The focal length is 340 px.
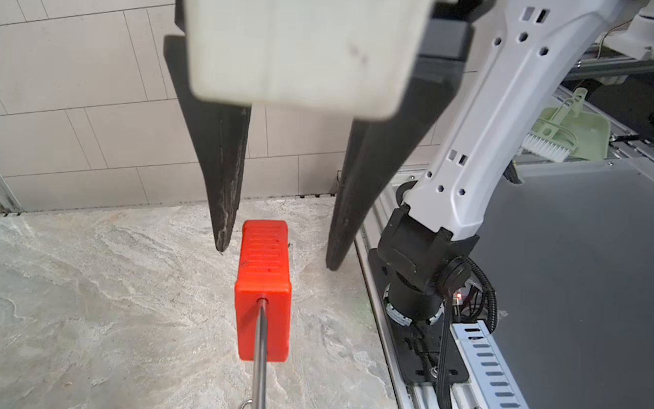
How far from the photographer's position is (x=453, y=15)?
0.389ft

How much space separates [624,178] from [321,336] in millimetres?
612

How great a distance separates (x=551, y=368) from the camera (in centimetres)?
44.2

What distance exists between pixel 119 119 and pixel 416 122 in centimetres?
63.5

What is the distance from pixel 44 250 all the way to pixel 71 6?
38.3cm

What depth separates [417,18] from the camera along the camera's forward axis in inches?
1.70

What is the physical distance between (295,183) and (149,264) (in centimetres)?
33.7

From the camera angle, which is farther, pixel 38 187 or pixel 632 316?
pixel 38 187

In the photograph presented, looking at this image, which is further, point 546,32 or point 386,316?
point 386,316

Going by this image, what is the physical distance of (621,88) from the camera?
44.61 inches

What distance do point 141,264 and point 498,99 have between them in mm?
506

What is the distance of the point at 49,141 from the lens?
577 millimetres

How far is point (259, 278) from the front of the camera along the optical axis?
11.8cm

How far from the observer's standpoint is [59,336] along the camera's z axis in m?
0.40

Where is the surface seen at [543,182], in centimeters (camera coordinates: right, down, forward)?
(36.8, -3.0, 71.7)

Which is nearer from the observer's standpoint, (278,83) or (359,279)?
(278,83)

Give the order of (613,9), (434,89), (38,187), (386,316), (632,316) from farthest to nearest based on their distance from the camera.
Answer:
(38,187) → (632,316) → (386,316) → (613,9) → (434,89)

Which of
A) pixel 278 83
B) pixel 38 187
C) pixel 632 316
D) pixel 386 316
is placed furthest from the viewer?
pixel 38 187

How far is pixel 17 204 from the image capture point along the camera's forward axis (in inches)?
24.71

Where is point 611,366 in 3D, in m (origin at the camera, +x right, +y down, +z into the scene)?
(0.310, 0.173, 0.453)

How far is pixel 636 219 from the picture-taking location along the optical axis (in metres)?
0.65

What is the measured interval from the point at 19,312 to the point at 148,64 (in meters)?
0.43

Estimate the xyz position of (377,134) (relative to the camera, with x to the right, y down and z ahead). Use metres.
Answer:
(0.015, -0.020, 0.120)
